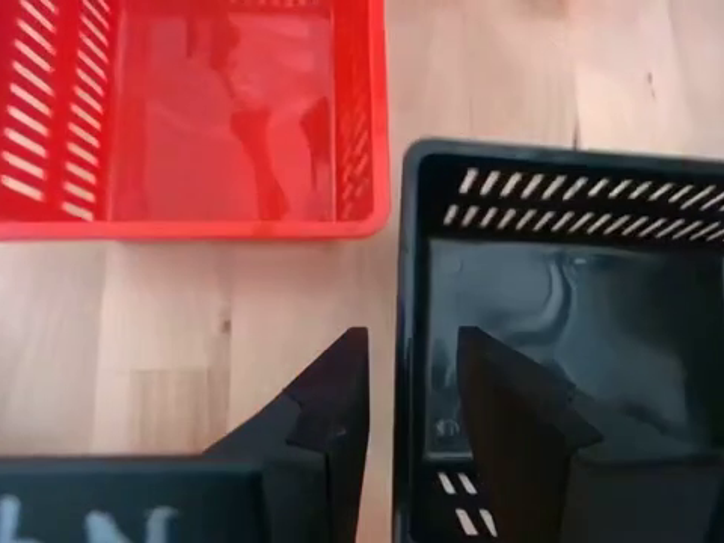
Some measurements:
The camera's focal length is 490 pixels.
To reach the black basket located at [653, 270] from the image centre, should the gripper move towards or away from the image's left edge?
Away from
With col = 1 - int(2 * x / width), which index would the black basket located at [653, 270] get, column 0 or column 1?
Column 0
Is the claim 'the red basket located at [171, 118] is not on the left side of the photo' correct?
No
